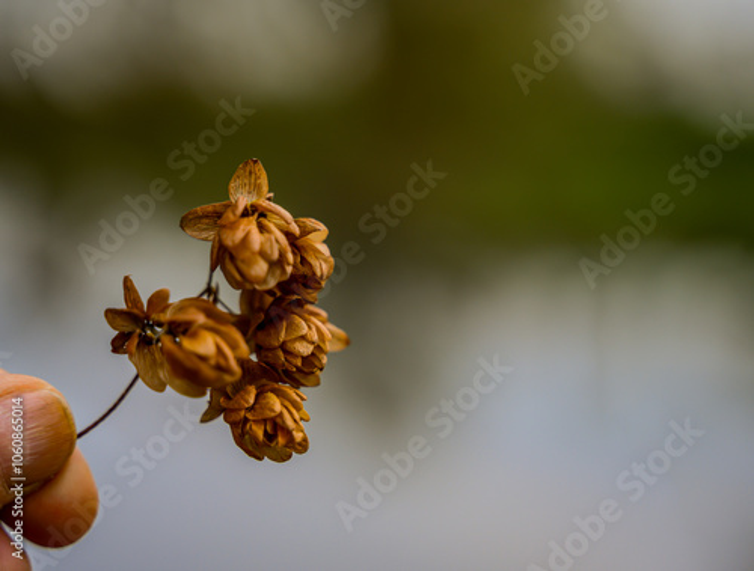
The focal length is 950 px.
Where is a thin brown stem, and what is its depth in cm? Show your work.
Position in the image: (109, 410)
Opposite edges: (79, 439), (137, 374)
Size in pixels = √((137 − 79)² + (439 − 374)²) = 87 px
True size ≈ 1.6 cm
Depth = focal length × true size ÷ size in pixels = 950 × 1.6 ÷ 87 = 17.5 cm
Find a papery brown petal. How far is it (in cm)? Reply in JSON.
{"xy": [204, 220], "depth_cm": 17.4}
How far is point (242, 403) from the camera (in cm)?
17.0
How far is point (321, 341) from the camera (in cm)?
17.3
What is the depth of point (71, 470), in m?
0.178
